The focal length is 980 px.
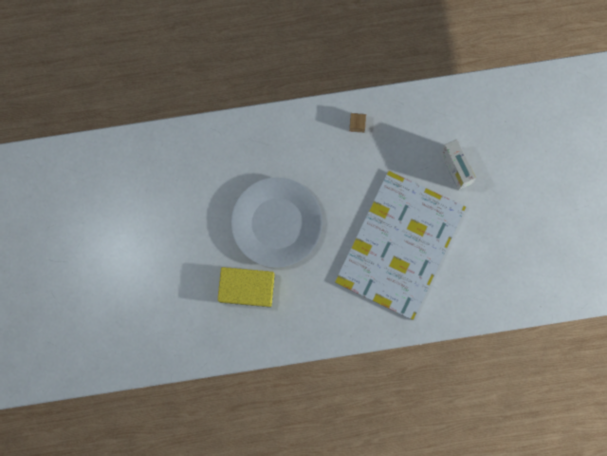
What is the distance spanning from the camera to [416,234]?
189.7 cm

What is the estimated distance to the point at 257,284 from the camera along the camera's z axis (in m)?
1.865

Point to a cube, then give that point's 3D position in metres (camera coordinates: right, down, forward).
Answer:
(358,123), at (0.106, -0.204, 1.911)

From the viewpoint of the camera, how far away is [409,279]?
188.4 cm

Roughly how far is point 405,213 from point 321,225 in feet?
0.544

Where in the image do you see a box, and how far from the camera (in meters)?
(457, 164), 1.857 meters

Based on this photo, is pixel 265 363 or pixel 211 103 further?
pixel 211 103

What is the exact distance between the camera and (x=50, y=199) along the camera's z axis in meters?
1.929

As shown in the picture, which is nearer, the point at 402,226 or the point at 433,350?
the point at 402,226

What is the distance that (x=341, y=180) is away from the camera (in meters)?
1.925

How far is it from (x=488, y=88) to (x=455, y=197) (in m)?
0.229

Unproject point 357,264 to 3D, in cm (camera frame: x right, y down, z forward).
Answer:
(10.3, 7.0, 189.0)

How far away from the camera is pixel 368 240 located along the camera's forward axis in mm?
1897

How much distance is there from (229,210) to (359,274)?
0.930ft

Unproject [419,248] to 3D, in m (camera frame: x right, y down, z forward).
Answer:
(0.224, 0.039, 1.893)

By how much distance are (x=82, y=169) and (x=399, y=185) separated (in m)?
0.623

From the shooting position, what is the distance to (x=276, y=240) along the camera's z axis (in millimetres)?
1905

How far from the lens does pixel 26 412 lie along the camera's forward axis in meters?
2.514
